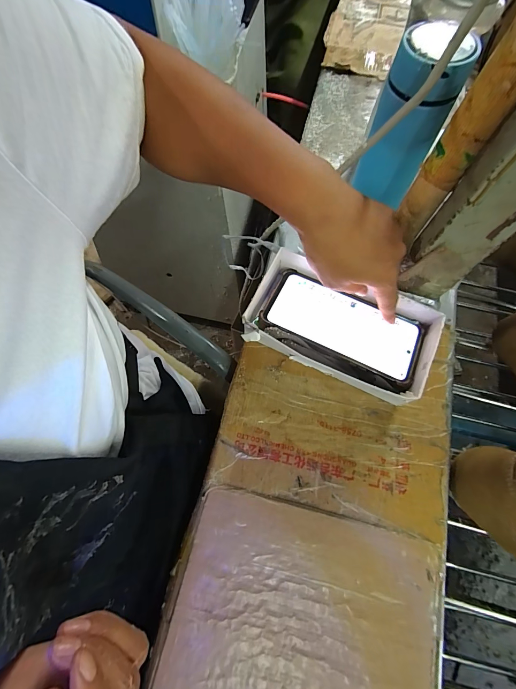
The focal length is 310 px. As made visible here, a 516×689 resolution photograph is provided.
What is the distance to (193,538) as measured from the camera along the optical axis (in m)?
0.288

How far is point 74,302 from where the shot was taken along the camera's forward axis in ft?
0.616

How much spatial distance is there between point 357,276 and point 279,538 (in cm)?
24.6

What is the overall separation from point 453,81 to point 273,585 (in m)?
0.440

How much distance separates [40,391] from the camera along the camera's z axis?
0.581 feet

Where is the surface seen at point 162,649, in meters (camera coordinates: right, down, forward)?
(-0.080, 0.255, 0.259)

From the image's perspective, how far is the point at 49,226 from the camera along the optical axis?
16.6 centimetres

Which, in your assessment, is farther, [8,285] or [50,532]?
[50,532]

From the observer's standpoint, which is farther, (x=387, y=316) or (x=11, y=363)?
(x=387, y=316)

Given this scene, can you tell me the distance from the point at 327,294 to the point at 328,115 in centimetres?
32.9

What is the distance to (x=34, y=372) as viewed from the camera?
0.566 feet

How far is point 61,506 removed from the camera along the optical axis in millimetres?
198

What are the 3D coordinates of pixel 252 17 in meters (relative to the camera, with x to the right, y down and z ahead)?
(-0.010, -0.619, 0.587)

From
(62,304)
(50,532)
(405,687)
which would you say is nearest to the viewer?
(62,304)

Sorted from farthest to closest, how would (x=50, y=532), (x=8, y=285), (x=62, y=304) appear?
1. (x=50, y=532)
2. (x=62, y=304)
3. (x=8, y=285)

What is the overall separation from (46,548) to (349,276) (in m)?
0.298

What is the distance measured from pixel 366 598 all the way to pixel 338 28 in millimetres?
834

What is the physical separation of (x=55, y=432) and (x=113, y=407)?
0.045 m

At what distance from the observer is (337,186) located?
0.243 meters

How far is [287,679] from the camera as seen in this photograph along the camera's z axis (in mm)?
253

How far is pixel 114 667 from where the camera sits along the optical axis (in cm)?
16.9

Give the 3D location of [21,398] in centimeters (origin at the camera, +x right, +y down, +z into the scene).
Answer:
(-12.9, 2.9, 16.9)

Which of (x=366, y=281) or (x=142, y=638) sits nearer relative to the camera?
(x=142, y=638)
